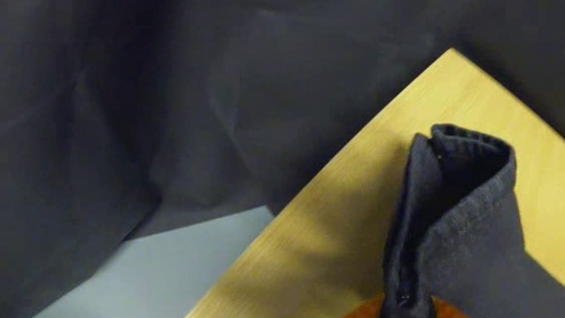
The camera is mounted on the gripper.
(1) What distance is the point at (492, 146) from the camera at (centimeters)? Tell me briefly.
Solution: The point at (492, 146) is at a depth of 15.3 cm.
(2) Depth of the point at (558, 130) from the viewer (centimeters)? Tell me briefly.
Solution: Relative to the camera, the point at (558, 130) sits at a depth of 30.2 cm.
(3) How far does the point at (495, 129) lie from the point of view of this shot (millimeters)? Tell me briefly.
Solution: The point at (495, 129) has a depth from the camera of 284 mm.
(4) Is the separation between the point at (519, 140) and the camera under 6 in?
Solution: no
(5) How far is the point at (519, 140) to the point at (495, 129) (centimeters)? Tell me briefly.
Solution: The real-world distance between the point at (519, 140) and the point at (495, 129) is approximately 3.6 cm.
